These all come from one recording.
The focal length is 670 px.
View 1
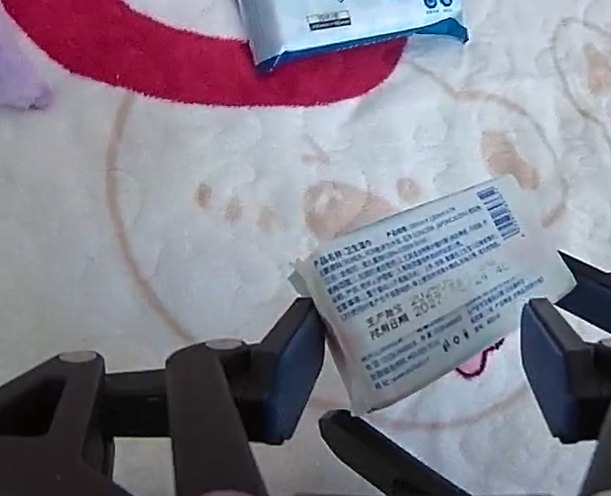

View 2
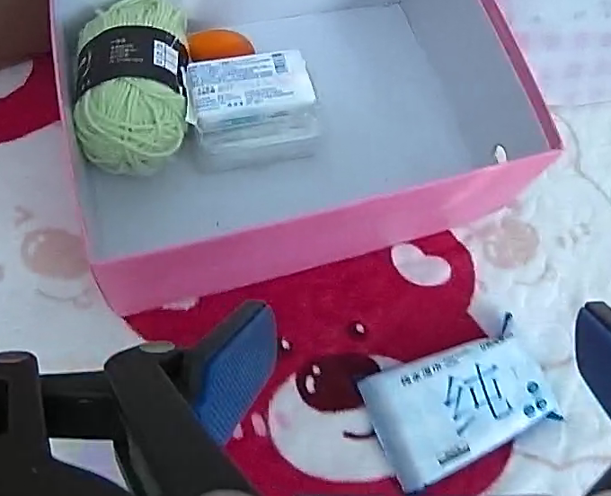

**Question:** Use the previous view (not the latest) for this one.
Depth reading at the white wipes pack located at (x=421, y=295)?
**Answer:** 15.5cm

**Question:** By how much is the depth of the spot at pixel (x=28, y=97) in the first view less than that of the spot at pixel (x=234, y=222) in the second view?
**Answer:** 20.4cm

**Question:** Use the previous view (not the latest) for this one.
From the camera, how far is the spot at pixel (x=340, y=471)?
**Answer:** 26.4cm

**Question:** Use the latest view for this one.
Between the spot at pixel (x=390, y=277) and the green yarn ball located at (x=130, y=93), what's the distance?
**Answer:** 21.1cm

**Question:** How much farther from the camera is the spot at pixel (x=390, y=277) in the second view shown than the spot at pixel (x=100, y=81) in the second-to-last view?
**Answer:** 19.1cm

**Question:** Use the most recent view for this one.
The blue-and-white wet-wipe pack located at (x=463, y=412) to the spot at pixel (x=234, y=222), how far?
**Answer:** 19.6cm

